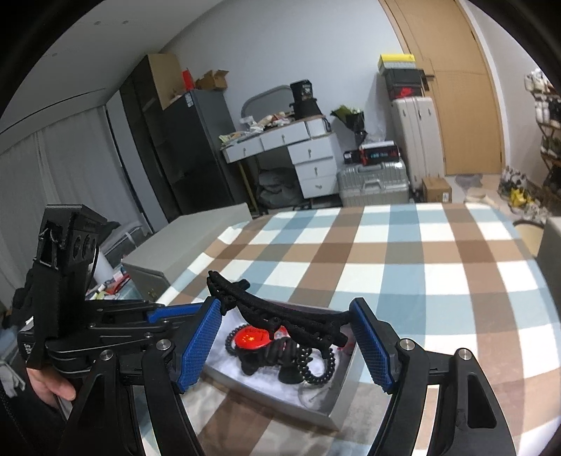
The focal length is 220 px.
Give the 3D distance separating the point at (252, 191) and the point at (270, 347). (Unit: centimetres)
~204.5 centimetres
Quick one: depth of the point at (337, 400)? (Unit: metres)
0.110 metres, roughly.
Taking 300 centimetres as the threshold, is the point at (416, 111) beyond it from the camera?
No.
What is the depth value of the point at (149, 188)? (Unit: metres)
Roughly 2.452 metres from the viewpoint.
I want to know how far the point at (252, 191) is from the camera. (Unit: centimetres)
Approximately 211.3 centimetres.
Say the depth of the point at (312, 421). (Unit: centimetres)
Roughly 13.5 centimetres from the viewpoint.
